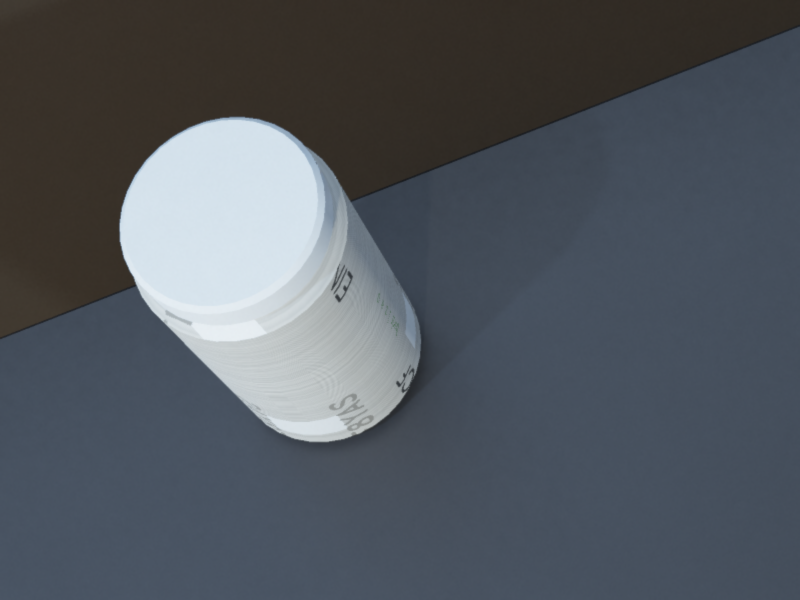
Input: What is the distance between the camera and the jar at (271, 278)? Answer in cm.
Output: 56.0 centimeters.
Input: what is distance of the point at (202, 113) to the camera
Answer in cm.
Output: 122.9 centimeters.
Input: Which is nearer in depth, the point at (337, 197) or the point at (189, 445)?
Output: The point at (337, 197).
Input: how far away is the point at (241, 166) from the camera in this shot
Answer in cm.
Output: 57.8 centimeters.
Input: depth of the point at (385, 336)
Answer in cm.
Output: 64.3 centimeters.
